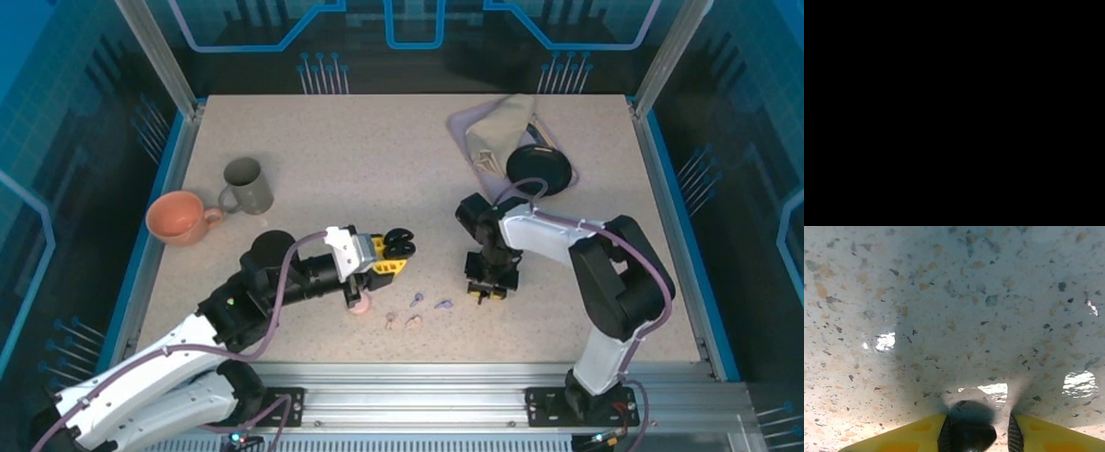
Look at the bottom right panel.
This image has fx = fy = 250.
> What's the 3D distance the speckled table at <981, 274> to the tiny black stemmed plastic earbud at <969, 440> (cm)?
5.6 cm
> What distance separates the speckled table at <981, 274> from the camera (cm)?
6.0 cm
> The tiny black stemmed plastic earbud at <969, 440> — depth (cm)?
8.5 cm
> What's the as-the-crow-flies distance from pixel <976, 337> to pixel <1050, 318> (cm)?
2.1 cm
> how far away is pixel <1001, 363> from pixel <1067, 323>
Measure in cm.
2.2 cm
